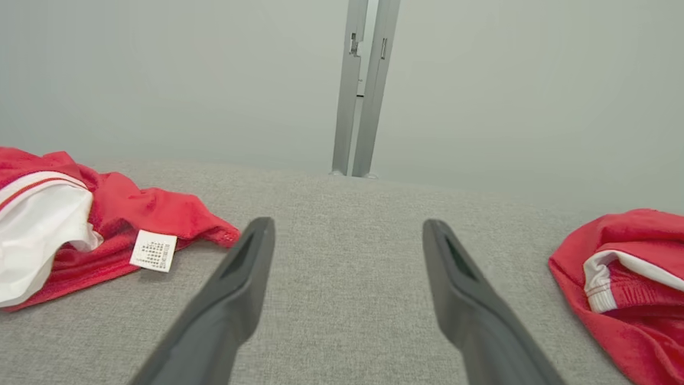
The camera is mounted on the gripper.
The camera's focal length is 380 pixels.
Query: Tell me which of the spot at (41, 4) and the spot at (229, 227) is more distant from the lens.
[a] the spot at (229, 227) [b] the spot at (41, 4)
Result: b
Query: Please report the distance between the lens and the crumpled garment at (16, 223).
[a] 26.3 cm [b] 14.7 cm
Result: a
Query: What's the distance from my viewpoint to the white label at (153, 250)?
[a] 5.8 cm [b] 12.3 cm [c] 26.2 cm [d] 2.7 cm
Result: c
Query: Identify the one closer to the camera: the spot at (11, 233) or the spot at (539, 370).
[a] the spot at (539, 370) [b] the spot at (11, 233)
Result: a
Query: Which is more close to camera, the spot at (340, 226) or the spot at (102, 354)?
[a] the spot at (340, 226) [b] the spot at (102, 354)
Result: b
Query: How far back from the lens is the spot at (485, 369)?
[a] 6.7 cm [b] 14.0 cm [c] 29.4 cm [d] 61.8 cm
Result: a
